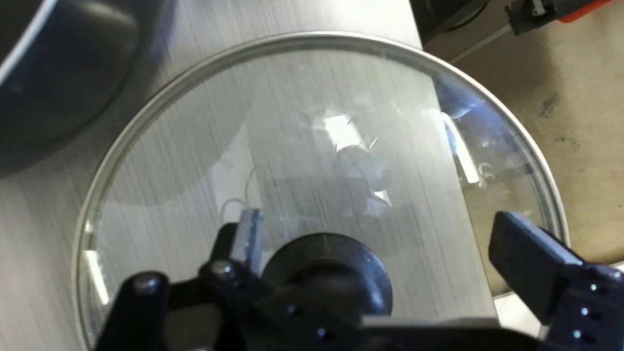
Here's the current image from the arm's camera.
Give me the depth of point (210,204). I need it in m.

0.218 m

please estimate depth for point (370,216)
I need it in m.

0.220 m

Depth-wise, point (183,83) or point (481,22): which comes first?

point (183,83)

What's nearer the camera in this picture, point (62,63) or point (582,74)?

point (62,63)

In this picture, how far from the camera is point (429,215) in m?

0.221 m

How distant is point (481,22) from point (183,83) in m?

1.054 m

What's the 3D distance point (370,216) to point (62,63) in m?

0.152 m

